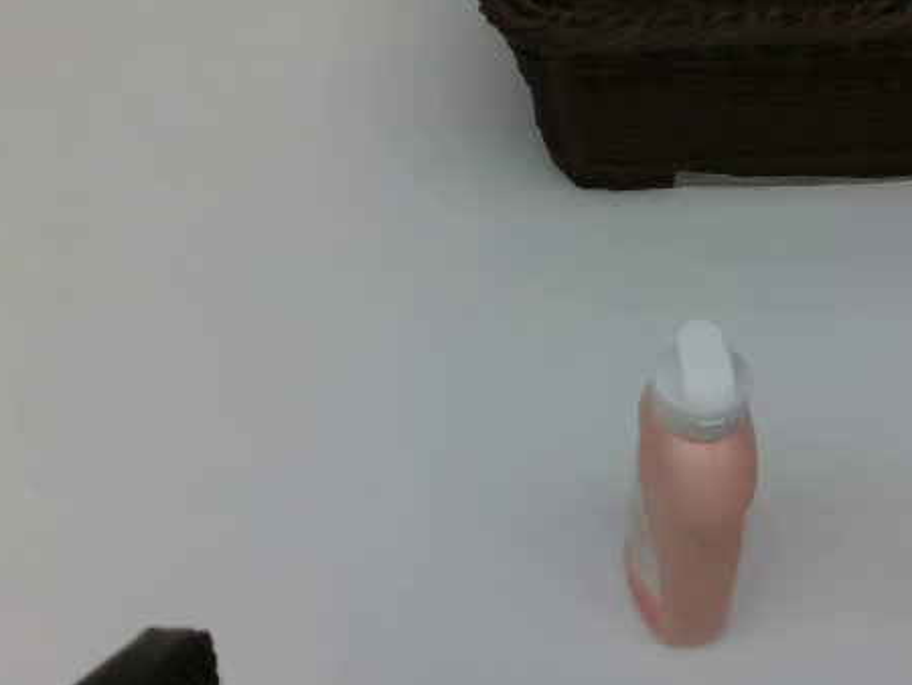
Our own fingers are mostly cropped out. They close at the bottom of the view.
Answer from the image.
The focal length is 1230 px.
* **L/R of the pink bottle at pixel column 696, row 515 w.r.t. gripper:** right
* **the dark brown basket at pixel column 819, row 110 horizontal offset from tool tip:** 93 millimetres right
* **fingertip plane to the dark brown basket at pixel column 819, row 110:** 394 millimetres
